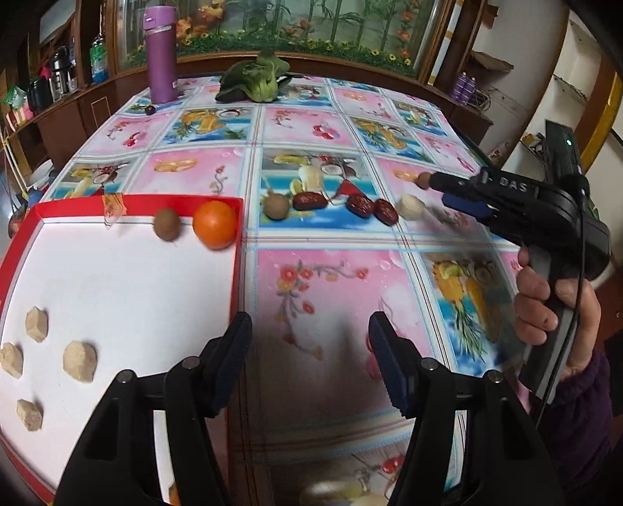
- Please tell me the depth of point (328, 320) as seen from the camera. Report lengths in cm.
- ~15.8 cm.
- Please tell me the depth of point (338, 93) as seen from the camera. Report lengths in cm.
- ~43.6 cm.
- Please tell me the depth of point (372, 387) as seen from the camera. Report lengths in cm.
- ~13.4 cm.
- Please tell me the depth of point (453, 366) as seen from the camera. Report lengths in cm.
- ~14.7 cm.
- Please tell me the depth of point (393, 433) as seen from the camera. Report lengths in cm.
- ~11.5 cm.
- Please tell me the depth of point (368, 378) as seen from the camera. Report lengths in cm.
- ~13.7 cm.
